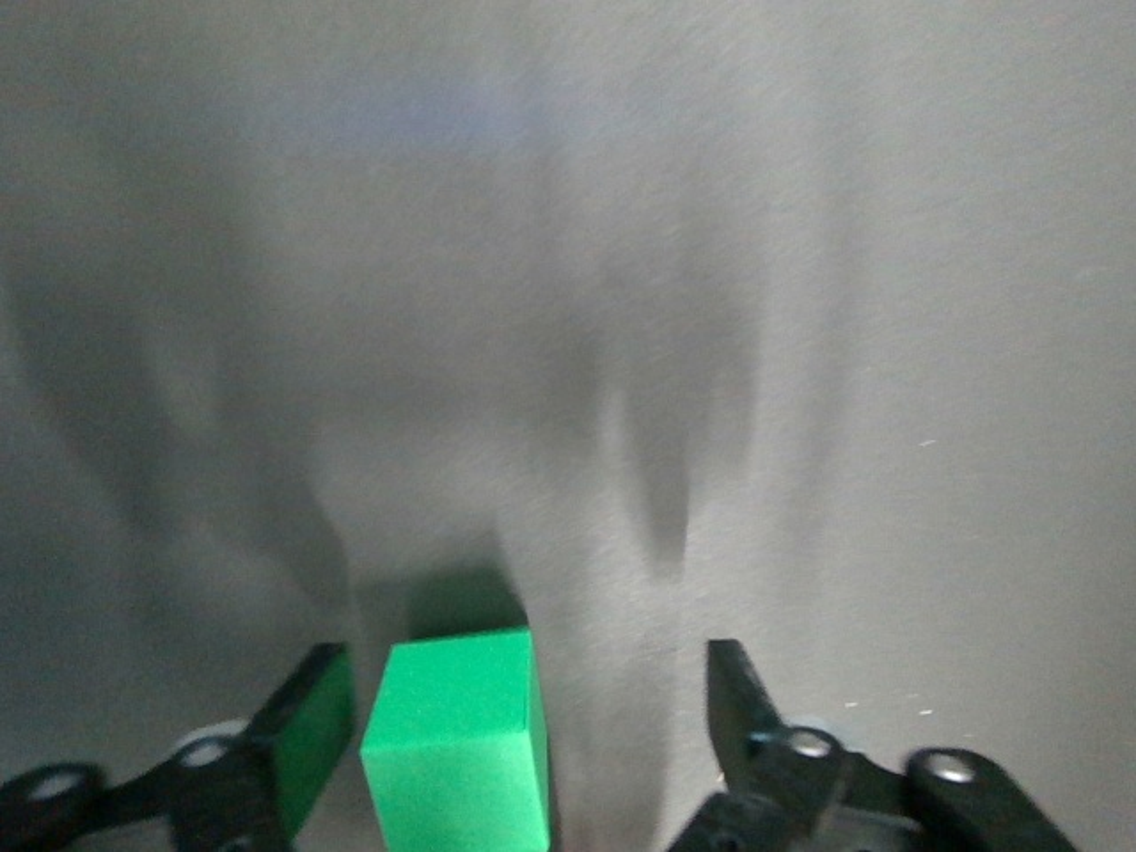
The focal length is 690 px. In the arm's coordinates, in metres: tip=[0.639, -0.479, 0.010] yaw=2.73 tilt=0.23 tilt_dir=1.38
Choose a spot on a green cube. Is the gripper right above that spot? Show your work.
Green cube: at (458, 737)
Spot straight below the gripper: (530, 693)
Offset right in the picture ≈ -0.013 m
Offset up in the picture ≈ 0.011 m, after correcting for the viewing angle (in raw pixels, the point is below the landing spot)
Picture right, in the arm's axes = (cos(yaw), sin(yaw)) = (cos(2.73), sin(2.73)) = (-0.916, 0.400)
Picture up, in the arm's axes = (-sin(yaw), cos(yaw)) = (-0.400, -0.916)
Move = offset right × picture right + offset up × picture up = -0.013 × (-0.916, 0.400) + 0.011 × (-0.400, -0.916) = (0.008, -0.015) m
New position = tip + move = (0.639, -0.479) + (0.008, -0.015) = (0.647, -0.494) m
Length of the move = √(0.008² + (-0.015)²) = 0.017 m
Lined up (within 0.02 m)? 0.017 < 0.02, so yes
